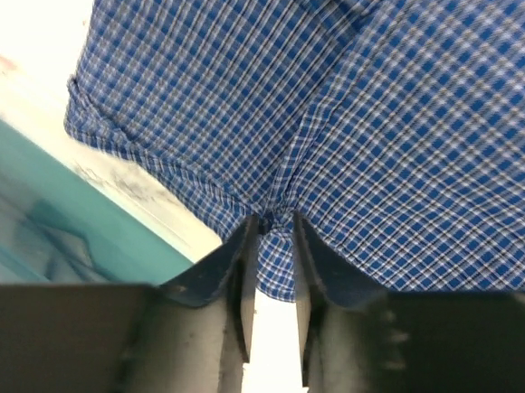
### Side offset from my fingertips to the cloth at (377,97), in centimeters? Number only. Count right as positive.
4

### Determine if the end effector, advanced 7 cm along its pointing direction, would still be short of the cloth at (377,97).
No.

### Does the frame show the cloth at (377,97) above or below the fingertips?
Above.

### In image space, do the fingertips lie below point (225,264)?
No.

